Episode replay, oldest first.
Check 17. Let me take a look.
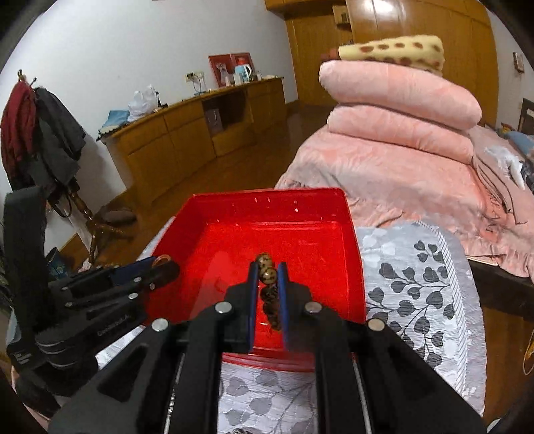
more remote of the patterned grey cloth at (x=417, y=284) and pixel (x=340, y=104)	Pixel (x=340, y=104).
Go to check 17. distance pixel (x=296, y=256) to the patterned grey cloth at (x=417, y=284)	7 inches.
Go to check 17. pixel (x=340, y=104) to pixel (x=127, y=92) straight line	68 inches.
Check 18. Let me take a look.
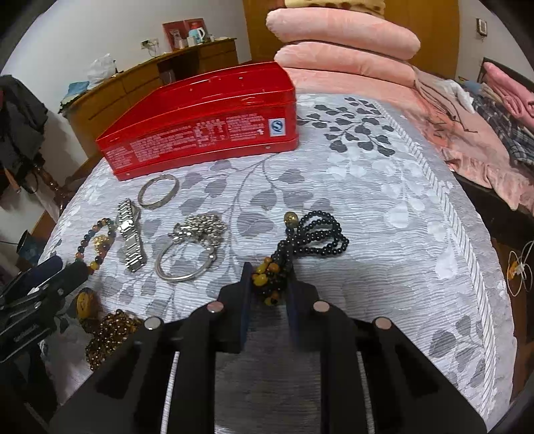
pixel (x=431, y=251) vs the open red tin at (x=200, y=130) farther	The open red tin at (x=200, y=130).
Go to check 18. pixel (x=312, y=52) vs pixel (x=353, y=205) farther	Pixel (x=312, y=52).
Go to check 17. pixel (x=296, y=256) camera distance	11 inches.
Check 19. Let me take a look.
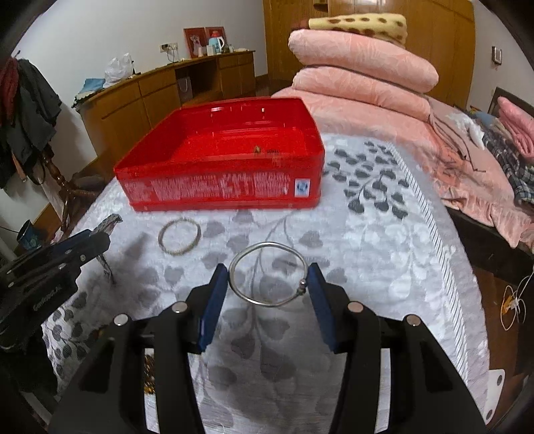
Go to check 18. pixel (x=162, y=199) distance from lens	7 inches.
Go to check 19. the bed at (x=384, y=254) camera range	7 inches.
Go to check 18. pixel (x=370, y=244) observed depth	5 inches.
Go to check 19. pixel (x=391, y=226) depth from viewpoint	8 inches.
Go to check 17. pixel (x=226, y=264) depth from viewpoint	12 inches.
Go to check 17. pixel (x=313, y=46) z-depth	99 inches.
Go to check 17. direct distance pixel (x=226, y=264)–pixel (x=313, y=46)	151 inches.
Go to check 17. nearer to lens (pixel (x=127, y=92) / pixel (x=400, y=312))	Pixel (x=400, y=312).
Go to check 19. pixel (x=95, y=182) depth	44 inches.
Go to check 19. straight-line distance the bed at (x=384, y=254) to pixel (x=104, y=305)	11 inches.
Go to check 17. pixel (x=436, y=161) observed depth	21 inches.
